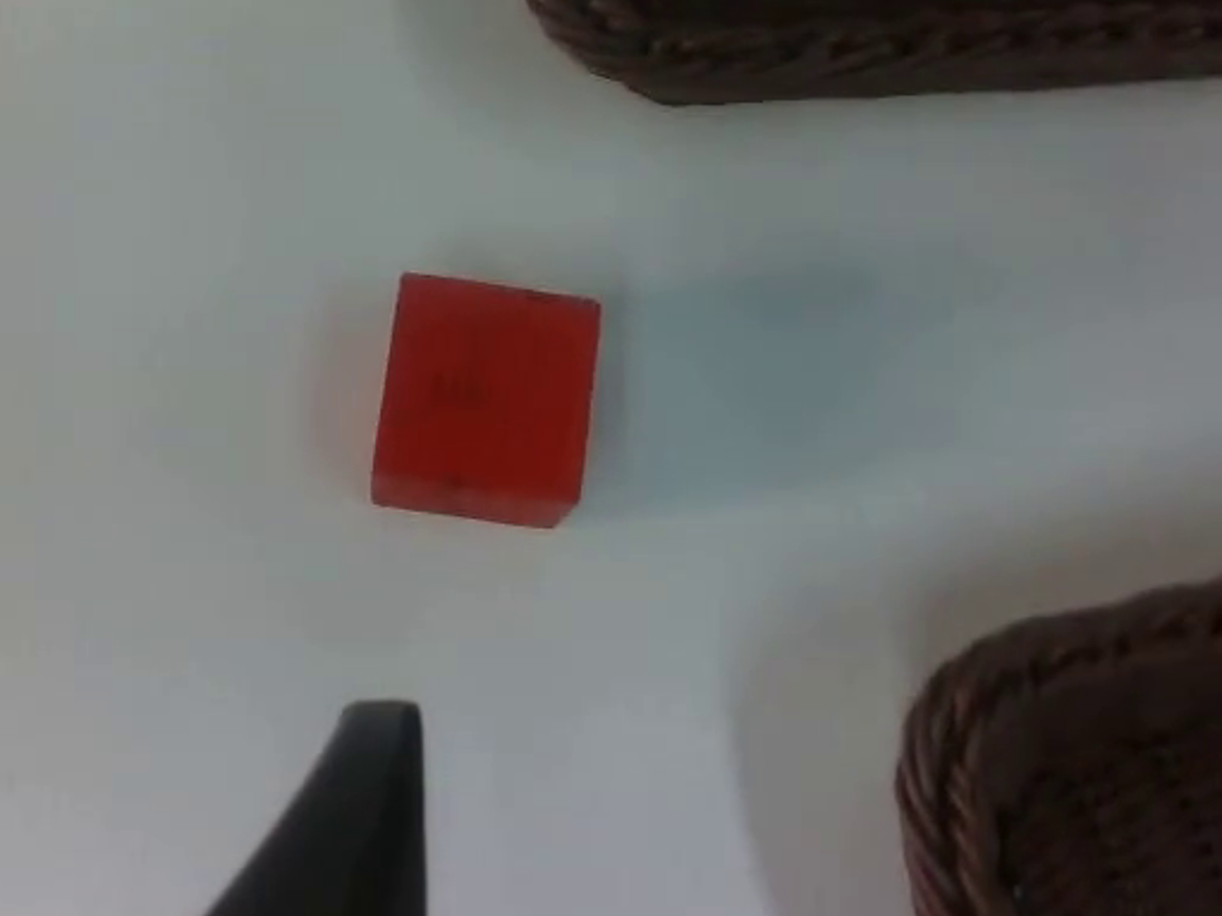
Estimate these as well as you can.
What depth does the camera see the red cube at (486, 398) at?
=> ~338 mm
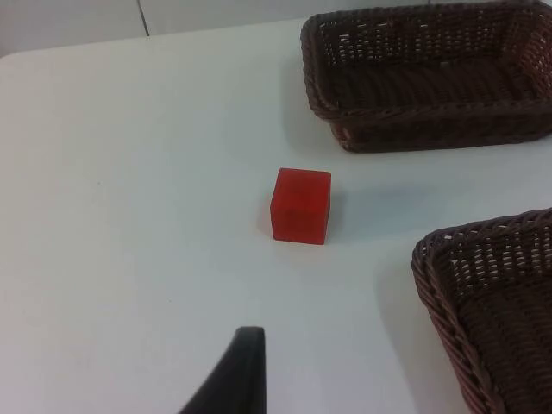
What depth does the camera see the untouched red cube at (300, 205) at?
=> ~457 mm
